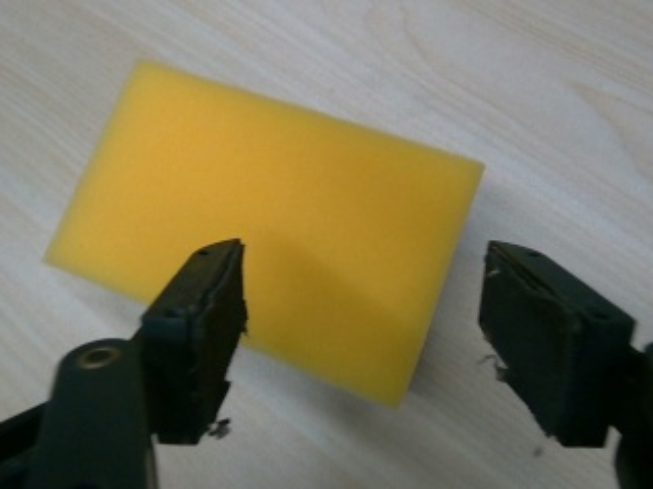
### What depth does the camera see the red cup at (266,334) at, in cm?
Not visible.

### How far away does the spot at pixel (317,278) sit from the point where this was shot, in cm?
12.3

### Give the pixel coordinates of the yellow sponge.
(270,239)

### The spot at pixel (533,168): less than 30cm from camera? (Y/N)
Y.

